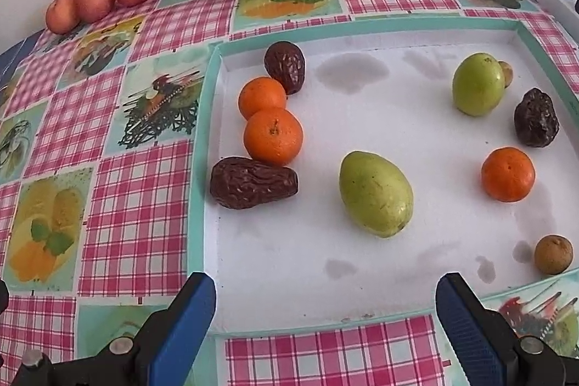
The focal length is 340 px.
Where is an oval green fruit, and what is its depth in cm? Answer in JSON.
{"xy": [375, 190], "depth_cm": 17.9}
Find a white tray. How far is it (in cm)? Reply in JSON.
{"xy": [290, 265], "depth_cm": 20.0}
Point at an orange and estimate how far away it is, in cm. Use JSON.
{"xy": [506, 171], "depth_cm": 18.8}
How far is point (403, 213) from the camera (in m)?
0.18
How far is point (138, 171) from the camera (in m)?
0.24
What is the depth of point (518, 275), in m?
0.18
